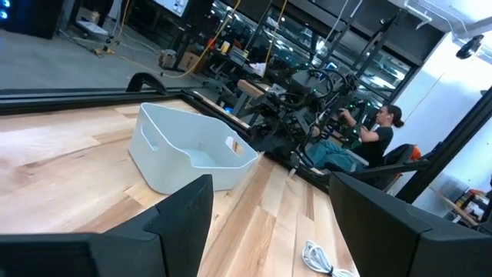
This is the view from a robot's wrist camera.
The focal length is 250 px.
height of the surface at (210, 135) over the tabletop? Approx. 4.2 cm
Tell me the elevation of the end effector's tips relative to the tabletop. Approx. 19.2 cm
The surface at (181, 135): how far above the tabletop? Approx. 2.8 cm
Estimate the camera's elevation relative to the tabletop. Approx. 23.5 cm
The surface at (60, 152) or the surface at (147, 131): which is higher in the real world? The surface at (147, 131)
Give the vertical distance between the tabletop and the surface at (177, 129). Approx. 3.9 cm
